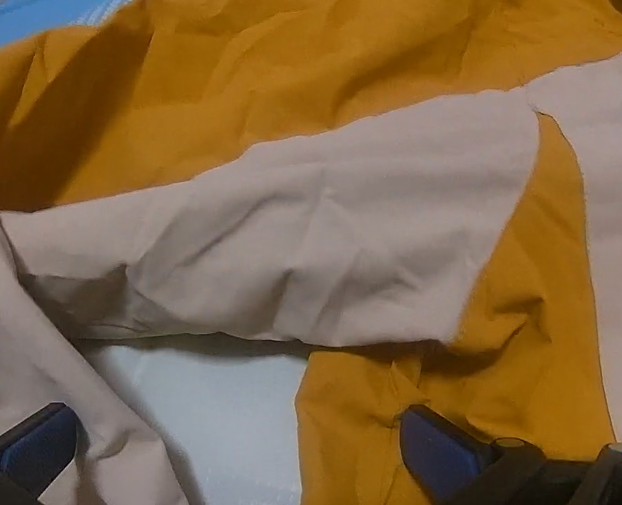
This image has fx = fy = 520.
Compare the depth of the spot at pixel [462, 10] and the spot at pixel [415, 243]; which is closer to the camera?
The spot at pixel [415, 243].

How far off is the spot at pixel [199, 429] from whoever took this picture in cm?
17.1cm.

At what distance from the camera does the spot at pixel [146, 290] appear in cm?
16.0cm.

Tell me the distance between the camera and the spot at pixel [107, 138]. Answer in cm.
23.4cm.

